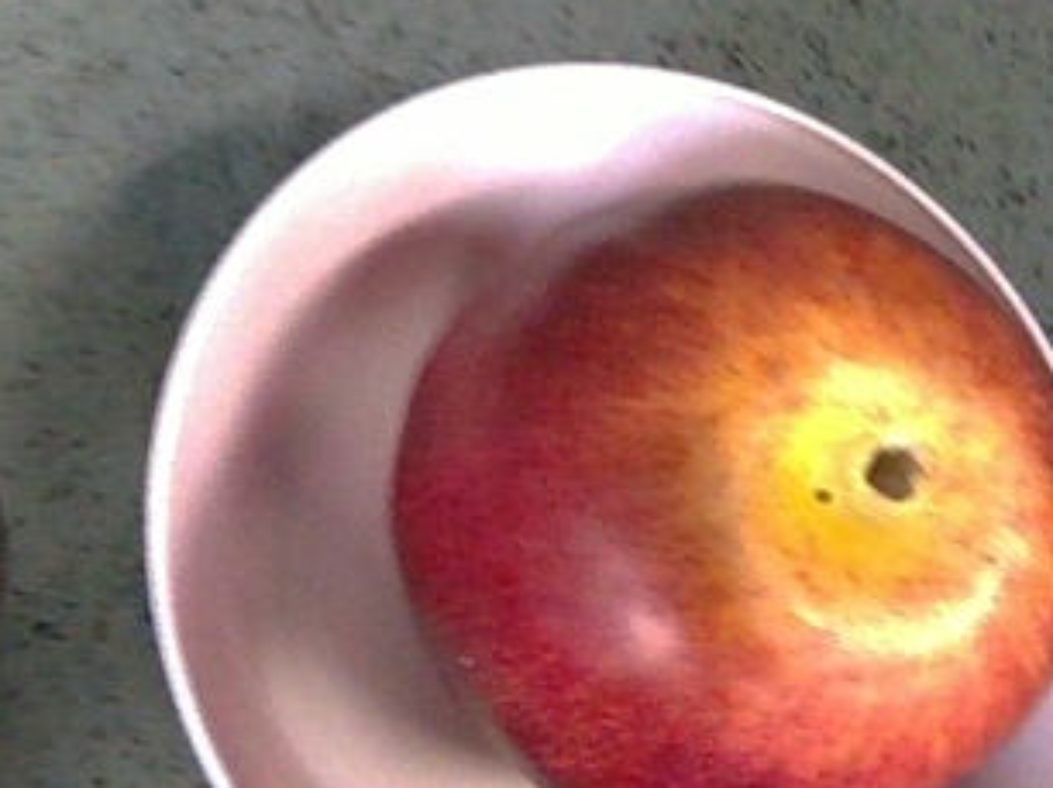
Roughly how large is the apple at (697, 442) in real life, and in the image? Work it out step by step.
True span ≈ 7.0 cm
Endpoints: (550, 247), (953, 783)
Span in the image = √((953 - 550)² + (783 - 247)²) = 671 px
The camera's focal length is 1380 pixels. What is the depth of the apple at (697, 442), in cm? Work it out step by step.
Depth = focal length · true span / span in the image = 1380 · 7.0 / 671 = 14.4 cm
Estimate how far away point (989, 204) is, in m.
0.233
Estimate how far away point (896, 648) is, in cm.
13.3
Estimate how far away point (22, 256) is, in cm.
20.6
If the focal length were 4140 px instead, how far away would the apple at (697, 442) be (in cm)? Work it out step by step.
Depth = focal length · true span / span in the image = 4140 · 7.0 / 671 = 43.2 cm
